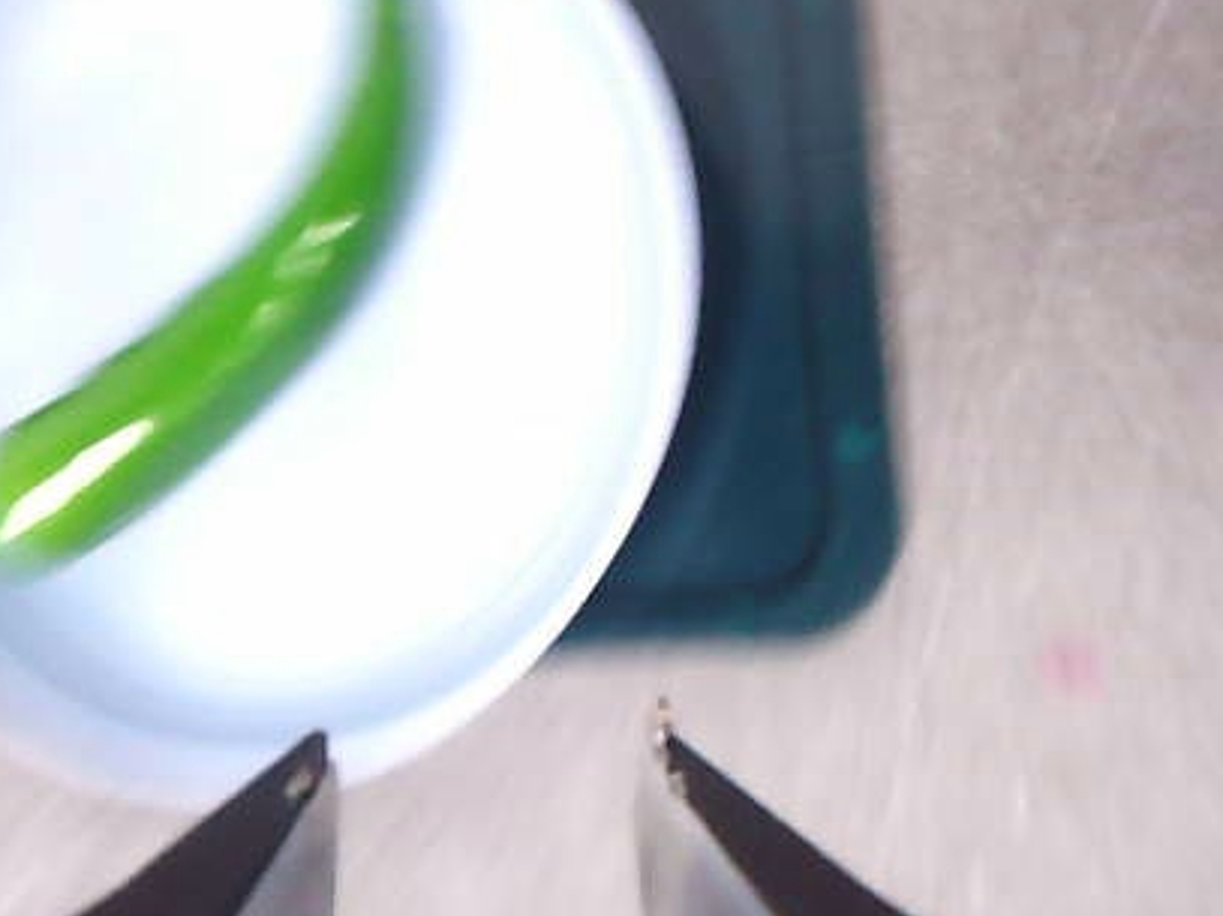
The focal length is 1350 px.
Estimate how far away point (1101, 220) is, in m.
0.240
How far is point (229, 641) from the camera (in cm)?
29.1
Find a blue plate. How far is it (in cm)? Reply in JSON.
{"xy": [497, 391], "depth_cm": 27.1}
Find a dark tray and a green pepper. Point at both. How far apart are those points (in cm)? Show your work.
Dark tray: at (782, 361), depth ≈ 25.5 cm
Green pepper: at (208, 331), depth ≈ 26.2 cm
Difference in the image plane ≈ 11.0 cm
Depth difference = 26.2 - 25.5 = 0.7 cm
Total distance = √(difference in the image plane² + depth difference²) = √(11.0² + 0.7²) = 11.0 cm
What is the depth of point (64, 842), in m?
0.313
